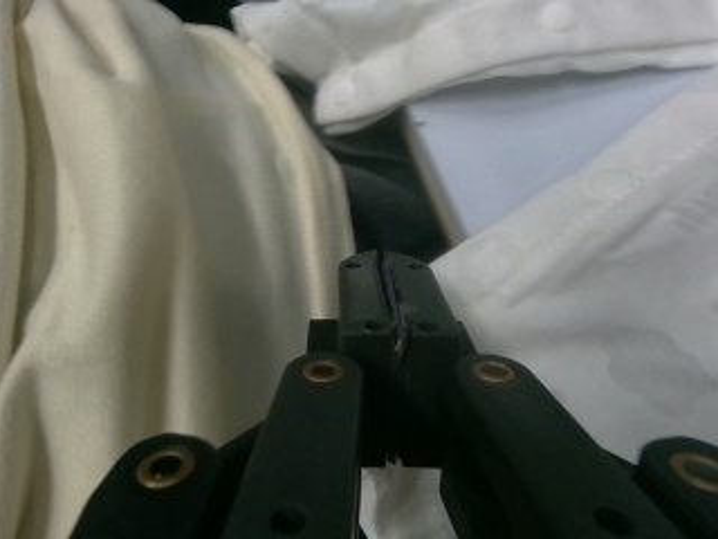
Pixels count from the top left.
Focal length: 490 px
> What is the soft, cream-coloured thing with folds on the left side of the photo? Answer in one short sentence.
It is a piece of cream-coloured fabric.
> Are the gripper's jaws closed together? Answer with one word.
Yes
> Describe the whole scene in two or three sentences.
A black gripper with brass-coloured rings at its joints reaches in from the bottom of the photo. Cream fabric hangs in folds on the left, and white fabric lies at the top and on the right. Between the pieces of white fabric is a smooth, pale flat surface, with a dark area beside it.
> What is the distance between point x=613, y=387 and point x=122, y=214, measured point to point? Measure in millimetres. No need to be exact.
132
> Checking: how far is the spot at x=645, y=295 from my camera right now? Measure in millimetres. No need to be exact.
127
